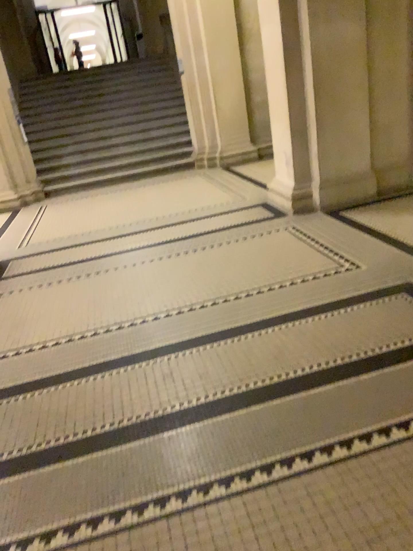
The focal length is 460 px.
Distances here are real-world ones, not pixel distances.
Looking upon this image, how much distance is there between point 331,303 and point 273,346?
585 mm

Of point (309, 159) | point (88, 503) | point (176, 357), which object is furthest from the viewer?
point (309, 159)

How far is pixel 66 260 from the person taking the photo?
4559mm

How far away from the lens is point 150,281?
3.66 m

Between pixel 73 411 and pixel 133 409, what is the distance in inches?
12.1

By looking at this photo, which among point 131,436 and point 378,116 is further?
point 378,116

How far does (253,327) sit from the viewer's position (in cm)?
272

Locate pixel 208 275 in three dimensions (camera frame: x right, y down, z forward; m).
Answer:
(0.02, 0.05, 3.59)

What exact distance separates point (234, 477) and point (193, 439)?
0.92 feet

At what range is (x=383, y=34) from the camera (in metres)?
4.23

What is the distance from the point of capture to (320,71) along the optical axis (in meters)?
4.11

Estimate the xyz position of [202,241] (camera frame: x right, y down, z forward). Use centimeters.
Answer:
(-3, -28, 445)

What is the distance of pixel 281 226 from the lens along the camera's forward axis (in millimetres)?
4504

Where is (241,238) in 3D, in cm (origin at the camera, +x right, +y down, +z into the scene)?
(33, -29, 433)

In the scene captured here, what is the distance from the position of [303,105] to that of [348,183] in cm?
88

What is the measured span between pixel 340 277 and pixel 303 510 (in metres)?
1.93

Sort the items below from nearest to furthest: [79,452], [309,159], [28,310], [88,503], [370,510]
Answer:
[370,510] < [88,503] < [79,452] < [28,310] < [309,159]

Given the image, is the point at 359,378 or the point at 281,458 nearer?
the point at 281,458

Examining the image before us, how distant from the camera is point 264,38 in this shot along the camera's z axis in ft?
14.0

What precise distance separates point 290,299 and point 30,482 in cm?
184

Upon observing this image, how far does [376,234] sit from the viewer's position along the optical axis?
387 cm

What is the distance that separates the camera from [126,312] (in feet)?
10.5
